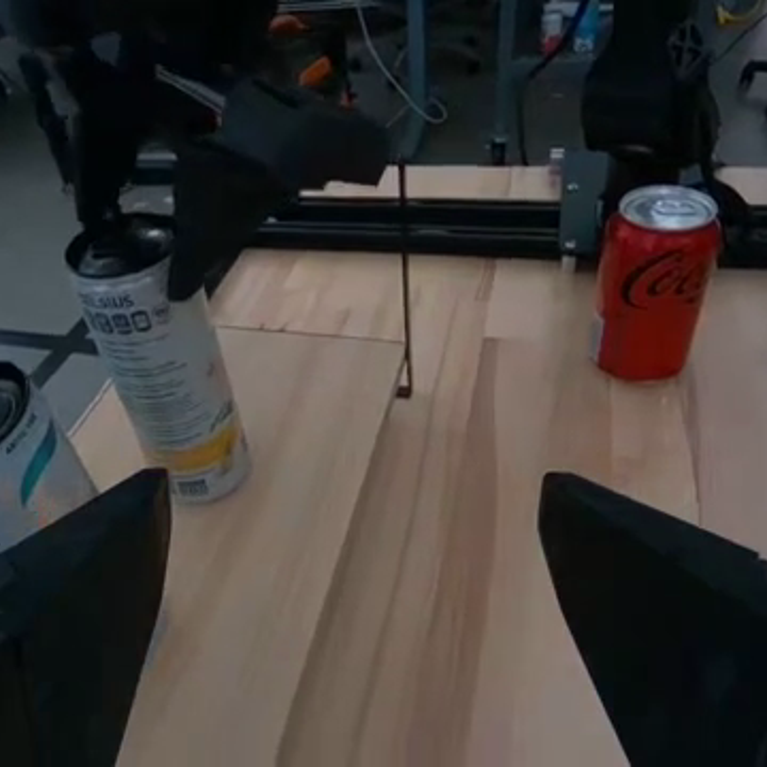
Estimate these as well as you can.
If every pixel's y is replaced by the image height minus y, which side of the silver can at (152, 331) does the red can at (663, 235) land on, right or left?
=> right
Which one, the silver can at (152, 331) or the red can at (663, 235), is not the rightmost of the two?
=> the silver can
